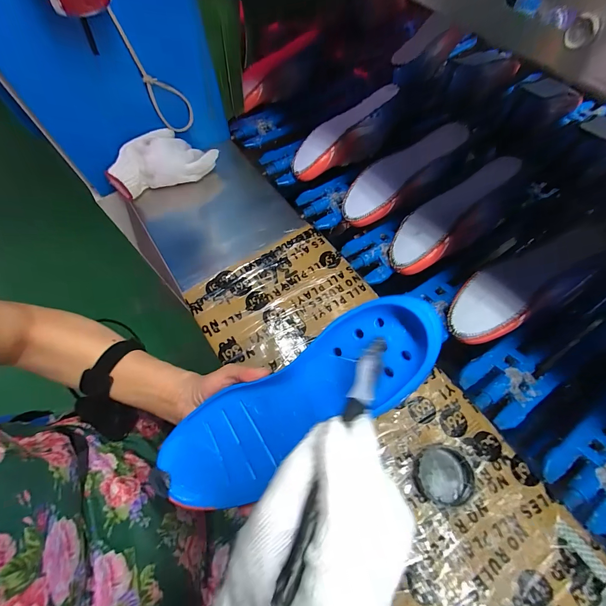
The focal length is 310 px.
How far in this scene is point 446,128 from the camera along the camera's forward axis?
0.534m

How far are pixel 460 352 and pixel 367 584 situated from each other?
1.251ft

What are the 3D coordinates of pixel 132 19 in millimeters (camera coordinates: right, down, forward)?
(-286, -478, 517)

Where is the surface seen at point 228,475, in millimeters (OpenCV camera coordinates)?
(-68, 158, 281)

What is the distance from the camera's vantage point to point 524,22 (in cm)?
59.2

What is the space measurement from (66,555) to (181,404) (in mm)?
142

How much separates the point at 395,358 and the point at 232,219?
1.883 ft

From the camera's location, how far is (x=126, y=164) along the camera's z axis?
1.712 ft

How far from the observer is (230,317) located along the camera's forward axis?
0.453 m

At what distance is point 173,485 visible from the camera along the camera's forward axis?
0.281 m

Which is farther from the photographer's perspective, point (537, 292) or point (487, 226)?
point (487, 226)

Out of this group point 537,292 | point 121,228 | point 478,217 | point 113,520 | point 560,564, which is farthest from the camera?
point 121,228

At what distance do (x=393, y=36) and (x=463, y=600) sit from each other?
115.9cm

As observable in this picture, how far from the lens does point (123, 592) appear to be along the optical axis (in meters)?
0.261

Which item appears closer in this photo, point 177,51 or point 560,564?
point 560,564

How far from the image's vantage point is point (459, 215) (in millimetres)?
486

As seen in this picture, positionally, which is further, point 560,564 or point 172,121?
point 172,121

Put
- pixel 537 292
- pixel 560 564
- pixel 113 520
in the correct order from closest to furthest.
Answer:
pixel 113 520
pixel 560 564
pixel 537 292

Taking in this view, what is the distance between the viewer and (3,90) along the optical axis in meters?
0.448

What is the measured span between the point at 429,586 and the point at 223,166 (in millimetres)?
711

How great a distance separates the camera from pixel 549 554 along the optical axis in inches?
12.83

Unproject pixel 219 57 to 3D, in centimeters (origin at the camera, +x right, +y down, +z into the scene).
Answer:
(-16.2, -47.5, 59.4)

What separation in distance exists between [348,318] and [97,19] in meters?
0.480
